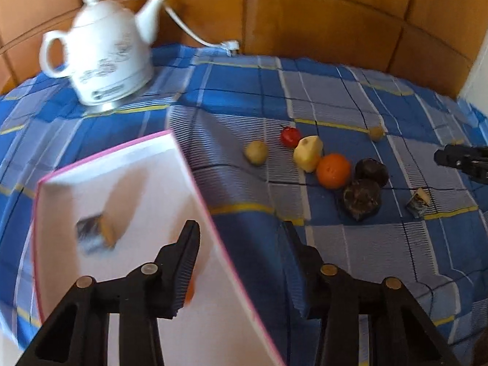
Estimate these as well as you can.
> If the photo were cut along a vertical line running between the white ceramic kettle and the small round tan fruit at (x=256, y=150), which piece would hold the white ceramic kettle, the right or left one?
left
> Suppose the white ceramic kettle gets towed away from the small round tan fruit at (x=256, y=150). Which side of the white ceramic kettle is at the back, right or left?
right
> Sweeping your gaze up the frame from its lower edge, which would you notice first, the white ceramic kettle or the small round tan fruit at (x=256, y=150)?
the small round tan fruit
